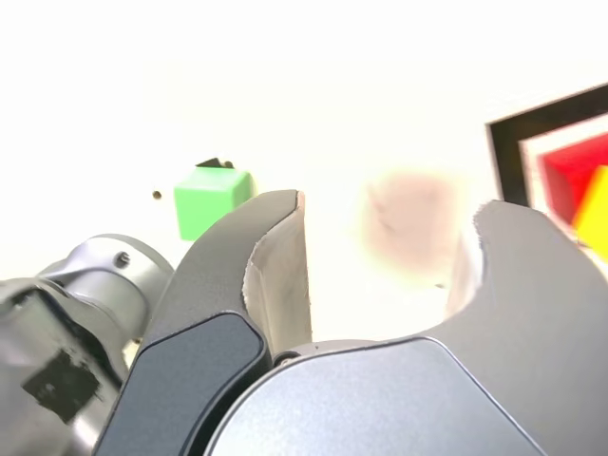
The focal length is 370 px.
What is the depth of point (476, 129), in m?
0.229
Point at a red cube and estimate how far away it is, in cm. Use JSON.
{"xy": [575, 166], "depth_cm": 20.5}
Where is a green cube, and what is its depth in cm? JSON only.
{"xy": [214, 199], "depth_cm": 23.7}
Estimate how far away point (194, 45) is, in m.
0.230
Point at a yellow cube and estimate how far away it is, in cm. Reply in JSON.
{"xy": [594, 210], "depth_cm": 19.7}
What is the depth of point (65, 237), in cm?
31.3
